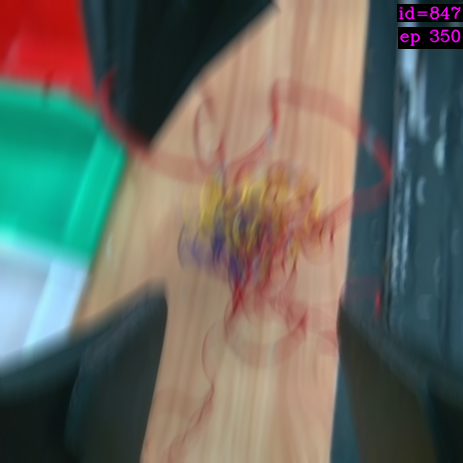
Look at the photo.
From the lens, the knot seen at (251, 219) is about 38 centimeters away.
